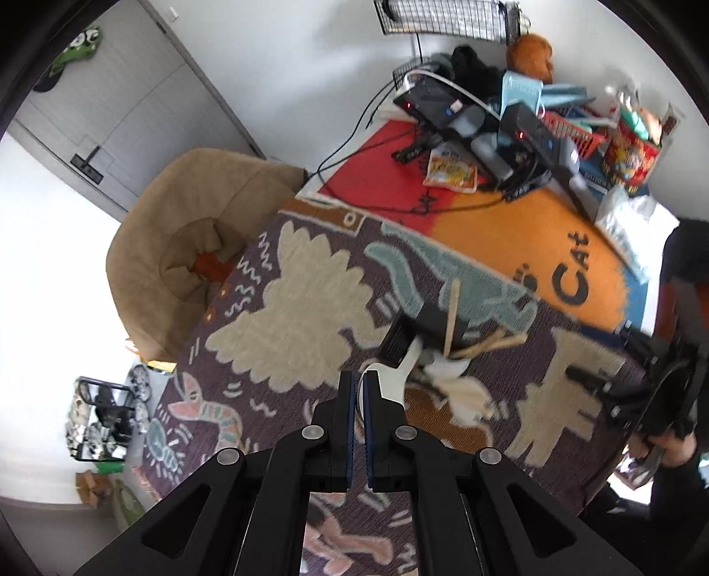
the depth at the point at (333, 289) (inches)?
15.1 inches

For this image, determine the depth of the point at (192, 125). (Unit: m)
1.031 meters

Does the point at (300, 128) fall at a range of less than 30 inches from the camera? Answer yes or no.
no

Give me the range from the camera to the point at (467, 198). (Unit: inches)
15.0 inches

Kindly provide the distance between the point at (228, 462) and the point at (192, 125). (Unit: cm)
165.7 centimeters

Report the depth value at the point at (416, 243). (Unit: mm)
366 millimeters

